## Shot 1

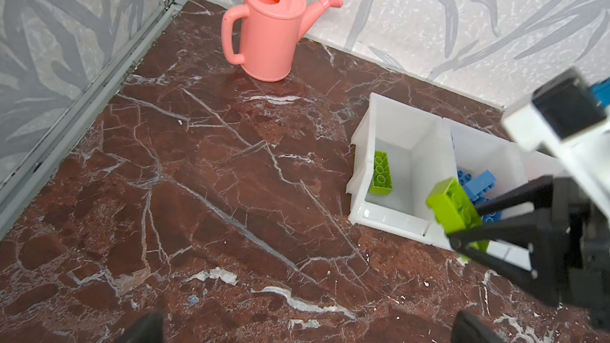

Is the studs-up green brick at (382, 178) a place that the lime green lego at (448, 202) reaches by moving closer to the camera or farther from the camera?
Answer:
farther
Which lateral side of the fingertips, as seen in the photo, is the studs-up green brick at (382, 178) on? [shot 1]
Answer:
right
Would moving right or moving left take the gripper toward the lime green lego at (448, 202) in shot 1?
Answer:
right
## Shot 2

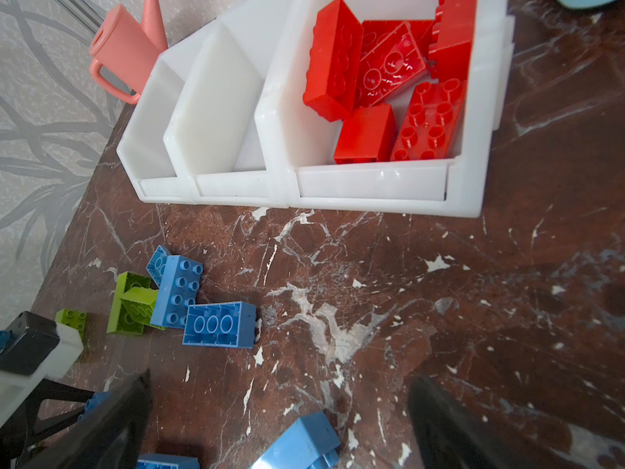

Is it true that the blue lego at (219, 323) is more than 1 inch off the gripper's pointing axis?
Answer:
yes
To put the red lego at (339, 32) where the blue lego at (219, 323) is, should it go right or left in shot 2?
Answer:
left
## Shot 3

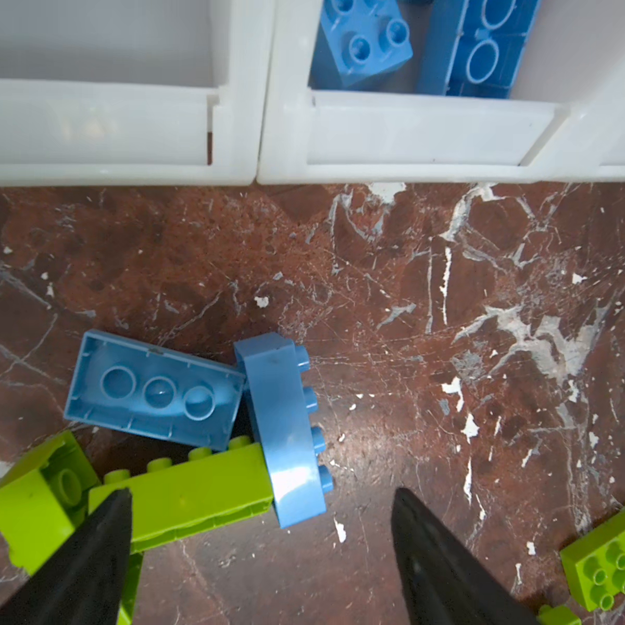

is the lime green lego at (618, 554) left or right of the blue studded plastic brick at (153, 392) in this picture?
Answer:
right
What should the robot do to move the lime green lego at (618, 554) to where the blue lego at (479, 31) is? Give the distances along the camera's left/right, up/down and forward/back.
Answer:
left 4.5 inches, up 8.8 inches, back 2.4 inches
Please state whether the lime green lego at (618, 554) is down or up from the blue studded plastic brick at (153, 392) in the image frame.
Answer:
down
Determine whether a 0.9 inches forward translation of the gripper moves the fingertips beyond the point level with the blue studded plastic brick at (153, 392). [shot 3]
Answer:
no
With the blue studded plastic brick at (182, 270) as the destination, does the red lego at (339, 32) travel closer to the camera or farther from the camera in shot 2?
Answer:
farther
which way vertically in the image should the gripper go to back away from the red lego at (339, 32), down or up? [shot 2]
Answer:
down
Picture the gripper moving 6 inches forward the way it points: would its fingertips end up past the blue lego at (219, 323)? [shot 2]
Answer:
yes
